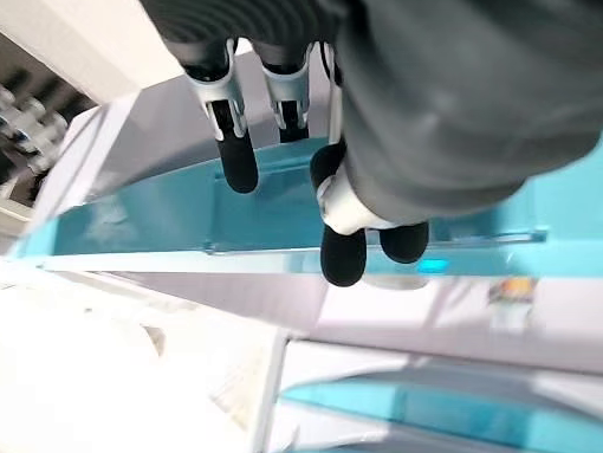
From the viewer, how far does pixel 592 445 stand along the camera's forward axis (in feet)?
0.979

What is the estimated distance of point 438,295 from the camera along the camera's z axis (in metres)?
0.454

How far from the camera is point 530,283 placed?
40.4 centimetres

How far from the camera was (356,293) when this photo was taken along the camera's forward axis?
508 millimetres

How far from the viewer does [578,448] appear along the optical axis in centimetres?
30.2
